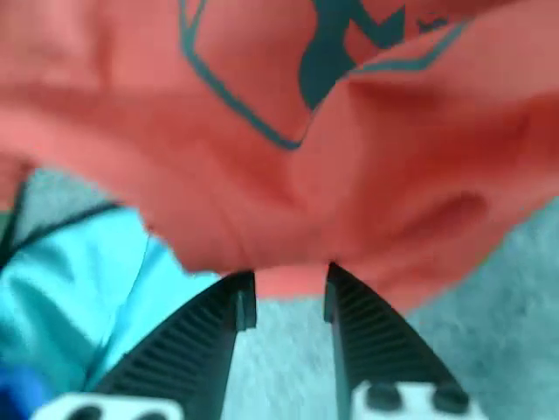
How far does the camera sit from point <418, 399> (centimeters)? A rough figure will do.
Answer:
7 cm
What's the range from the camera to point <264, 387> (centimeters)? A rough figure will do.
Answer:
19 cm
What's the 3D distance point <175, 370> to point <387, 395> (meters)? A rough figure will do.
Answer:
0.04 m
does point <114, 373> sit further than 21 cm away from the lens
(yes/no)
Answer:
no
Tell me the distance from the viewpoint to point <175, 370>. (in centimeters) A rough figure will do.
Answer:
9 cm
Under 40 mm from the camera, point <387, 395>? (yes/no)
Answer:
no
